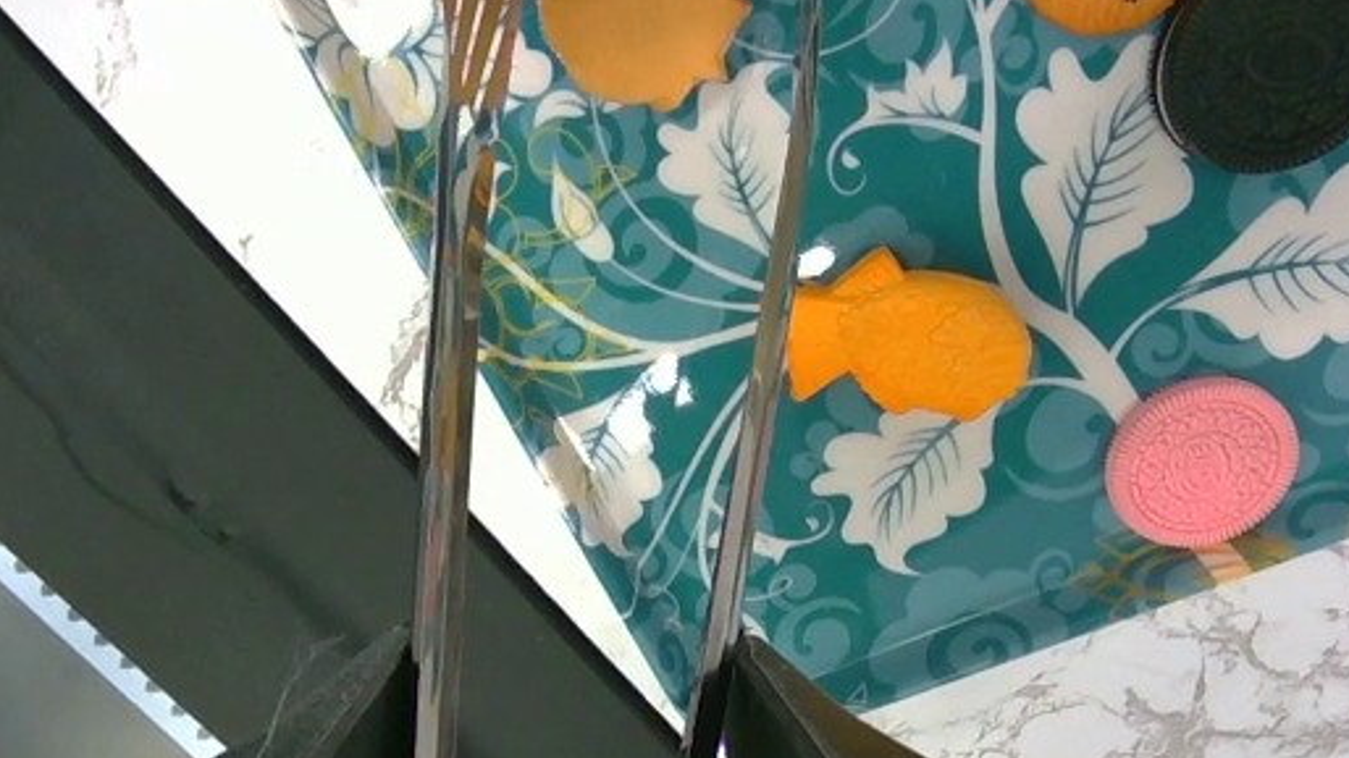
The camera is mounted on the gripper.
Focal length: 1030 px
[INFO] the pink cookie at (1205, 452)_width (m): 0.045
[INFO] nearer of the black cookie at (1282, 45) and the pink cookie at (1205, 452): black cookie
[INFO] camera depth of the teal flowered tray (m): 0.235
